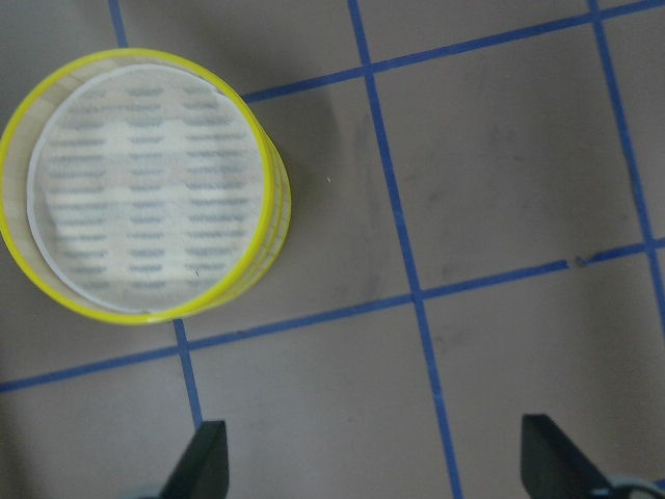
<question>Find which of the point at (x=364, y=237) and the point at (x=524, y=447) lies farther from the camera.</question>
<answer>the point at (x=364, y=237)</answer>
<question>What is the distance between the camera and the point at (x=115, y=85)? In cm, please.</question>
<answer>approx. 40.1 cm</answer>
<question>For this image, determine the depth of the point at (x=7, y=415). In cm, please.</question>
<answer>approx. 49.6 cm</answer>
